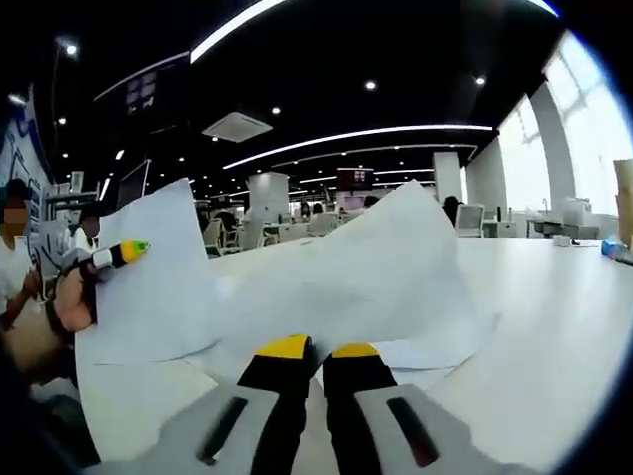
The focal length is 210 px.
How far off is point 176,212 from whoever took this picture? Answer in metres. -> 0.280
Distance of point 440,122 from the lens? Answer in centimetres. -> 321.7
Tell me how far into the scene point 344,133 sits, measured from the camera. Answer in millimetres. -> 3999
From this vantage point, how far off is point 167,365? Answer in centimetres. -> 13.8
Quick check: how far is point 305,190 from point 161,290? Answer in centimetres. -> 543.0
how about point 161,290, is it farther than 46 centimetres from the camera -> no
